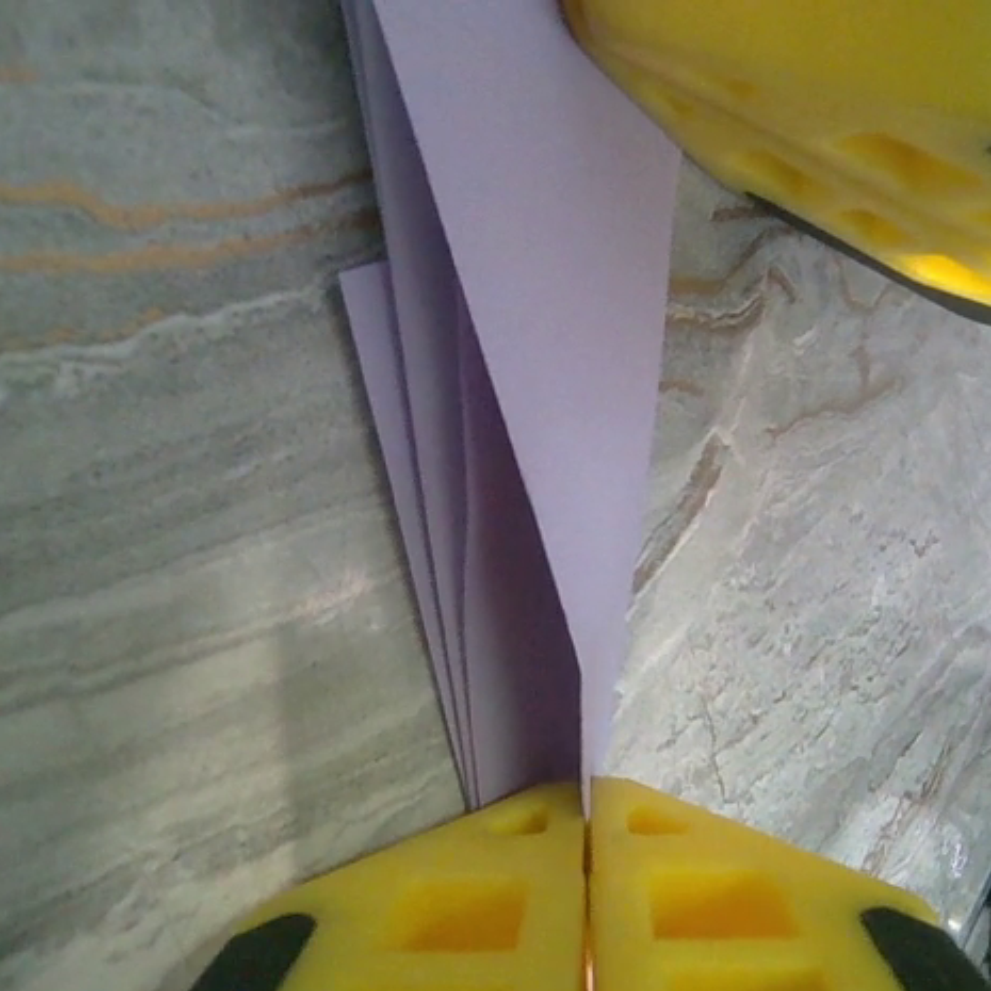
sideways alignment to the paper at (x=525, y=182) = left by 0.2 inches
TCP to the paper at (x=525, y=182) along tool axis = 0.4 inches
